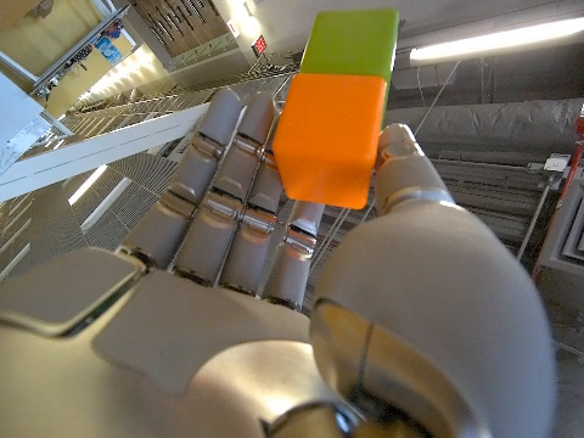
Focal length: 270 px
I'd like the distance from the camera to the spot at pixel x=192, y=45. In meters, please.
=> Approx. 6.787 m
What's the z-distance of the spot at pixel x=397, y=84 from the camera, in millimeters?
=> Approx. 4596 mm
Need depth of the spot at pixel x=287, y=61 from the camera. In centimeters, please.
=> Approx. 517.5 cm
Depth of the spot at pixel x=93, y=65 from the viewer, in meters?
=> Approx. 4.093 m
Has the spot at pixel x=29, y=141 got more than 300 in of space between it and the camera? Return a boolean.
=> False
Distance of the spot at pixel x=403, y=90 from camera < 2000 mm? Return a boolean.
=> False
